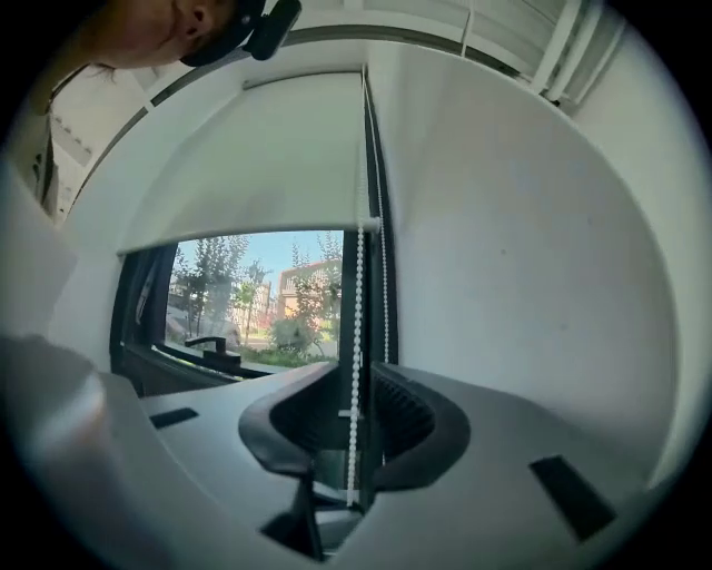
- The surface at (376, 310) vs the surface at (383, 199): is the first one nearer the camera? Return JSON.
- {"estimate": true}
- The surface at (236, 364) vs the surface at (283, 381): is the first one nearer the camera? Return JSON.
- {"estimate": false}
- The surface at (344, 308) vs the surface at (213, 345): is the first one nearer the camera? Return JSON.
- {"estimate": true}
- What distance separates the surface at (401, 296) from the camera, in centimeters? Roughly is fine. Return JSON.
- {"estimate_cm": 22}
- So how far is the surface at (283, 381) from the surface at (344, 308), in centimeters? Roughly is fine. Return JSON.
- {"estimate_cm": 19}
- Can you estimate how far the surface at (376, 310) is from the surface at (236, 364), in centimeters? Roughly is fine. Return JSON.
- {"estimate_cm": 35}
